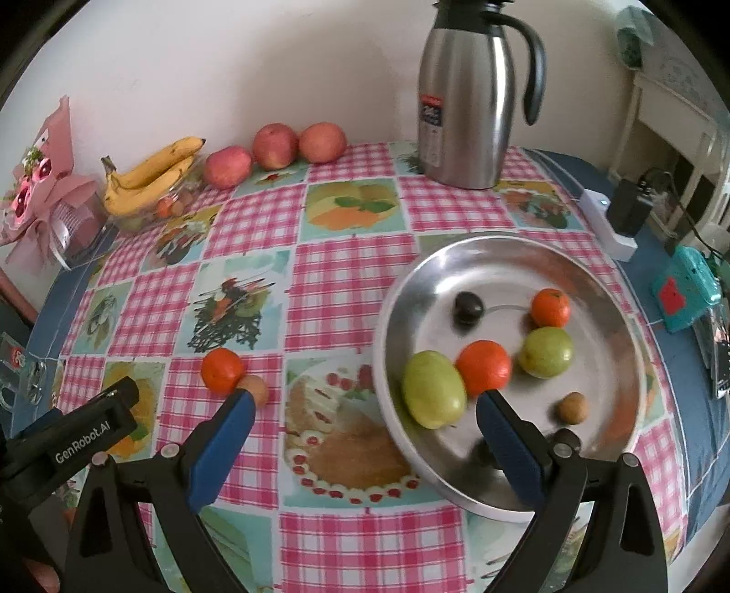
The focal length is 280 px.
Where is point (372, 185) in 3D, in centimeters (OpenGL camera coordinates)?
(1.1, 16.4, -33.4)

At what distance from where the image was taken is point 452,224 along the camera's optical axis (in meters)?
0.283

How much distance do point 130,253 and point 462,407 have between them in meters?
0.490

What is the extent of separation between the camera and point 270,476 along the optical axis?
0.167m

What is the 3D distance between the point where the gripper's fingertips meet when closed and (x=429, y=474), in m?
0.063

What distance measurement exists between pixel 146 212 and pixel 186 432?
37.2 cm

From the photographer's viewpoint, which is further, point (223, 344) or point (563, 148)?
point (563, 148)

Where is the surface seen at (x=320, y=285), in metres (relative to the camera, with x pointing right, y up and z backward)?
(-0.040, 0.026, -0.254)

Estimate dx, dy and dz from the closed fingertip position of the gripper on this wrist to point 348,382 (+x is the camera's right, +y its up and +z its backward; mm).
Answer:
(-12, -14, -74)

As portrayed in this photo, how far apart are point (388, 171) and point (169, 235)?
0.335 m

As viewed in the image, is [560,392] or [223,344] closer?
[560,392]

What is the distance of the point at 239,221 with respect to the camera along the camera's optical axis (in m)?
0.320

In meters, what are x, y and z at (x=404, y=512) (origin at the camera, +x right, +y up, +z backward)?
(0.027, -0.130, -0.149)

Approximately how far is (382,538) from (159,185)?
0.512 meters

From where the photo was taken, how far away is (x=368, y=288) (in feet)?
0.814

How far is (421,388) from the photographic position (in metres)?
0.162

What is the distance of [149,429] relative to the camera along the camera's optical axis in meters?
0.185

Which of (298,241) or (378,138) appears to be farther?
(378,138)

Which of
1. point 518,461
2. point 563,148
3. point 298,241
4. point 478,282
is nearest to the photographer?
point 518,461

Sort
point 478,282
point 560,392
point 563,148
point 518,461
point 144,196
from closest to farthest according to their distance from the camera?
point 518,461, point 560,392, point 478,282, point 144,196, point 563,148

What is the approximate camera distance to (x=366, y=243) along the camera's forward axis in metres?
0.279

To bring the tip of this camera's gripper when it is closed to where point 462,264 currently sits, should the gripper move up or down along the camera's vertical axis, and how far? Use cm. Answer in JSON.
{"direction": "up", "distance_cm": 8.0}

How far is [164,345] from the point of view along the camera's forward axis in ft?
0.763

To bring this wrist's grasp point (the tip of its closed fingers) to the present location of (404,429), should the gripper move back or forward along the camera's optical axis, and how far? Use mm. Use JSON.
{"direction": "forward", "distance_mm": 22}

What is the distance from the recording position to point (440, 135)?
281 millimetres

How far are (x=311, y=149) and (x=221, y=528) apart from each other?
1.508 feet

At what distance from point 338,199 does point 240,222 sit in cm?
12.9
